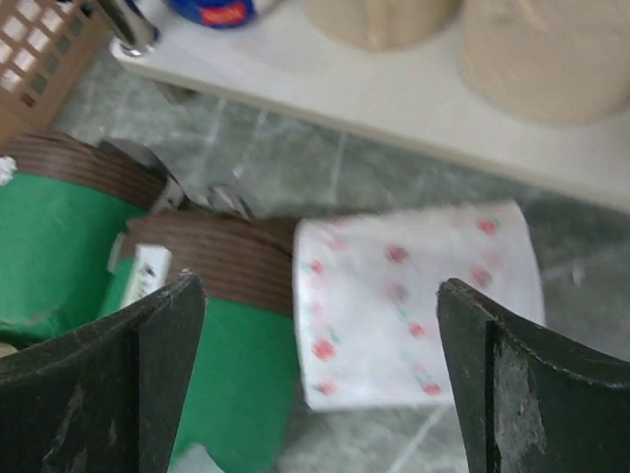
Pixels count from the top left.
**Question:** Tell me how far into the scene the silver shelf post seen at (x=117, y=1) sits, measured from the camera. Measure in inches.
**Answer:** Roughly 12.0 in from the viewpoint.

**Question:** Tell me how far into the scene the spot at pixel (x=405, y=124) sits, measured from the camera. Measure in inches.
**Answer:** Roughly 11.4 in from the viewpoint.

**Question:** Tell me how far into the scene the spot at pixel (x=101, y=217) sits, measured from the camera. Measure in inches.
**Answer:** Roughly 10.9 in from the viewpoint.

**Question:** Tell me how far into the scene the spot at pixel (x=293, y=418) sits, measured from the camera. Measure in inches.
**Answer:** Roughly 12.1 in from the viewpoint.

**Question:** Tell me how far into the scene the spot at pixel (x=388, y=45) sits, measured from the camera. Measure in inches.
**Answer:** Roughly 11.8 in from the viewpoint.

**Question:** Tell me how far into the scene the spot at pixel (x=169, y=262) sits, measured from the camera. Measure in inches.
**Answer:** Roughly 9.3 in from the viewpoint.

